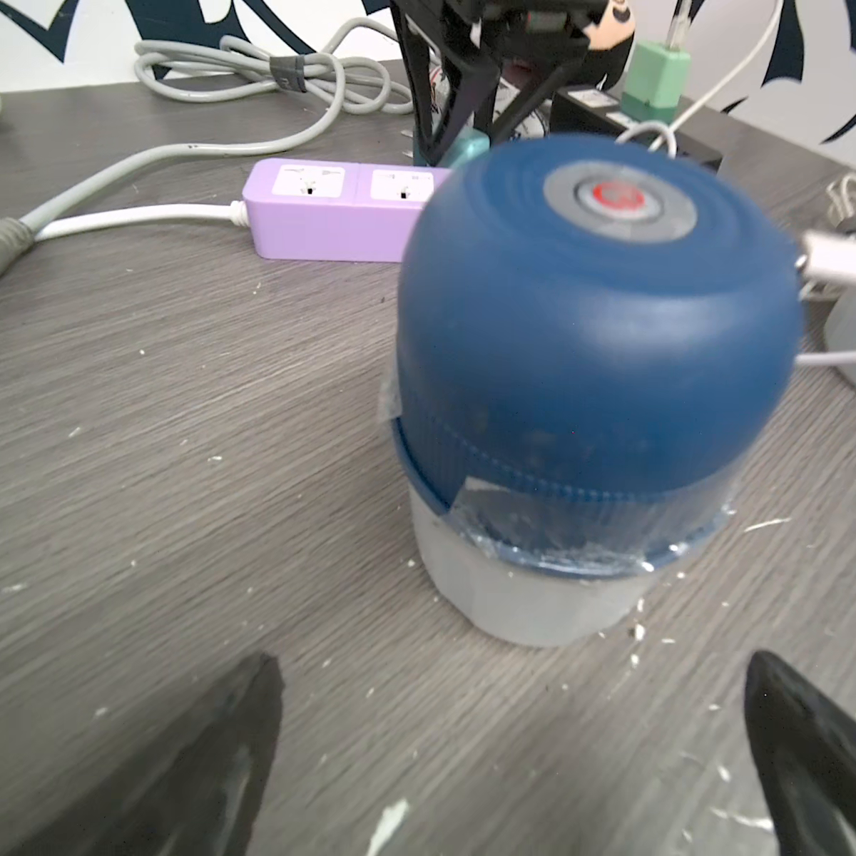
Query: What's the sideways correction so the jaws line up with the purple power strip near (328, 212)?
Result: Roughly 8.9 cm to the left.
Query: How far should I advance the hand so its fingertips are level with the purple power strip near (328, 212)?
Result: It's 20.3 cm.
